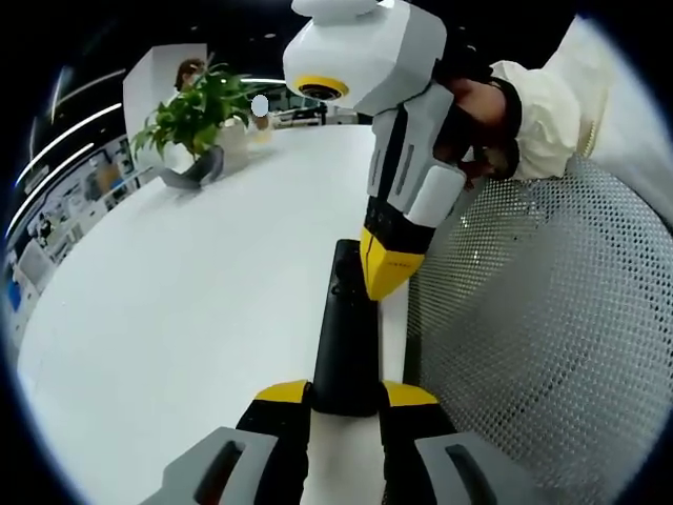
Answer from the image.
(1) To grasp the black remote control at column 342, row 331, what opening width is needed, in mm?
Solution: 37 mm.
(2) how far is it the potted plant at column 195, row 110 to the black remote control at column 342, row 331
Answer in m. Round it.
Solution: 0.58 m.
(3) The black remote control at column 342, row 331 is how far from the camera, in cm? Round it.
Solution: 14 cm.
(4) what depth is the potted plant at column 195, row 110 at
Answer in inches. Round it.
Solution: 13 in.
